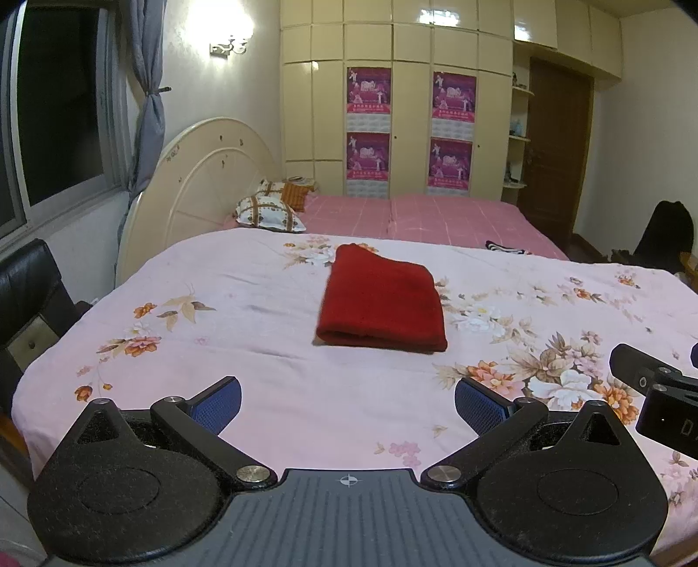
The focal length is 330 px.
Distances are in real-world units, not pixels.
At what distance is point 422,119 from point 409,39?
31.17 inches

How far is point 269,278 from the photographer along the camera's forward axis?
74.3cm

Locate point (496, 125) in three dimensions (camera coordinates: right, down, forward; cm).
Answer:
(135.2, -162.1, 247.8)

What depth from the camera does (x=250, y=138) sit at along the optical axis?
6.782 feet

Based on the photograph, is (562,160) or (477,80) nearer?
(477,80)

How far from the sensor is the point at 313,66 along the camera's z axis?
2389mm

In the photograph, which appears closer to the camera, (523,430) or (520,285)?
(523,430)

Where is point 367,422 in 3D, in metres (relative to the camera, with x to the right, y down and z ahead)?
(0.022, 0.161, 0.414)

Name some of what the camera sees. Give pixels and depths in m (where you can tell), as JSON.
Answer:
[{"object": "brown door", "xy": [554, 148], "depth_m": 2.837}, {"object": "pink floral sheet", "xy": [244, 305], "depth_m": 0.644}, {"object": "black chair", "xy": [26, 297]}, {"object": "round headboard", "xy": [196, 192], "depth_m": 1.541}, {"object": "pink checked bed", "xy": [415, 218], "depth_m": 1.824}, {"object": "wardrobe", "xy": [393, 109], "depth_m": 2.550}]

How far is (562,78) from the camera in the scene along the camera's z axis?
92.86 inches

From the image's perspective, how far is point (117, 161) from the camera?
1.05 m

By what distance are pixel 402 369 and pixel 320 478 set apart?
0.46m

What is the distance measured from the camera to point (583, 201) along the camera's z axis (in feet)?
10.09

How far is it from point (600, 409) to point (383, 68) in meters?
3.09

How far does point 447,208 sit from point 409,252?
4.554ft

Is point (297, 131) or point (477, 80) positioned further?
point (297, 131)

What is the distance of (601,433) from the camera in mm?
70

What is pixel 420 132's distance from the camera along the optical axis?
2.64 meters
